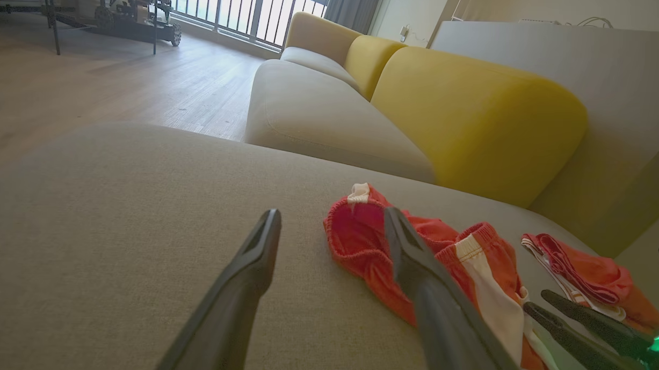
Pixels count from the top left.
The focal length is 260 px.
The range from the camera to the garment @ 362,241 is 10.0 inches.
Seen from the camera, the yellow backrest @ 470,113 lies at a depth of 31.5 inches.
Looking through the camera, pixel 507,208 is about 24.0 inches away.
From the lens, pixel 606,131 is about 27.0 inches away.
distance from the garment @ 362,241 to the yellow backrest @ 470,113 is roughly 28.8 inches
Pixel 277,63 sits 54.3 inches from the camera.
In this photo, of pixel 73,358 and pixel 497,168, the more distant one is pixel 497,168.
